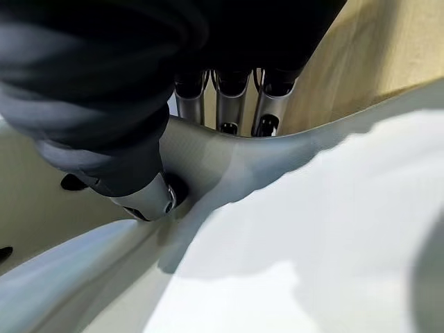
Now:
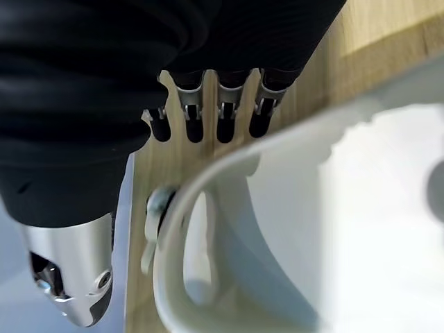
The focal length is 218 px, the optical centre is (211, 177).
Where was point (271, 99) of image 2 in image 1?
on the gripper
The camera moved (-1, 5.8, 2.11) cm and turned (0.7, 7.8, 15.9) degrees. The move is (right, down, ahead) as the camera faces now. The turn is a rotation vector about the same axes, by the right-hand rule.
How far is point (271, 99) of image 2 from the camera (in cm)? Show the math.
Match in image 1: it moves with the camera, so can't triangulate
Depth by eye ≈ 11.7 cm
